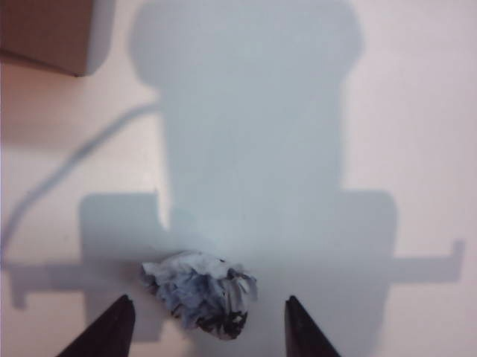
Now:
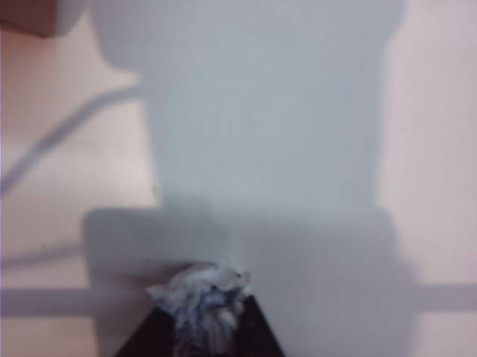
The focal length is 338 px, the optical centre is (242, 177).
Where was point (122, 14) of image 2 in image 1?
[135, 59]
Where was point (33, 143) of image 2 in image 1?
[63, 155]
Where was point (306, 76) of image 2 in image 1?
[272, 103]
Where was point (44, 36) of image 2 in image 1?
[77, 75]
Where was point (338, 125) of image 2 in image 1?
[298, 139]
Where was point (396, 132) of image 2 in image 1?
[342, 144]
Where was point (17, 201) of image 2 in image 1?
[48, 201]
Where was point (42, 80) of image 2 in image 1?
[73, 107]
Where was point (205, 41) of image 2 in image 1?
[196, 78]
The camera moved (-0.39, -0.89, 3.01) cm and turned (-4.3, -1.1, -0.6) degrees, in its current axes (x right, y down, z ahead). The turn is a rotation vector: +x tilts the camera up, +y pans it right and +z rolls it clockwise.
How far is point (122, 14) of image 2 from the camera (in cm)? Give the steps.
In image 1: (135, 59)
Lens distortion: small
With the camera's turn undone = (135, 59) rotated by (4.3, 1.1, 0.6) degrees = (140, 29)
Disparity in x = 140 − 122 = 18 px
Pixels from centre = 140 − 242 = -102 px
Depth = (focal length × move right − pixels from centre × move ahead) / disparity = (338 × (-0.39) − (-102) × 3.01) / 18 = (-131.82 − (-307.02)) / 18 = 175.2 / 18 = 9.7 cm
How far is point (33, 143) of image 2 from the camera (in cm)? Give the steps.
In image 1: (63, 155)
Lens distortion: small
With the camera's turn undone = (63, 155) rotated by (4.3, 1.1, 0.6) degrees = (70, 128)
Disparity in x = 70 − 33 = 37 px
Pixels from centre = 70 − 242 = -172 px
Depth = (focal length × move right − pixels from centre × move ahead) / disparity = (338 × (-0.39) − (-172) × 3.01) / 37 = (-131.82 − (-517.72)) / 37 = 385.9 / 37 = 10.4 cm
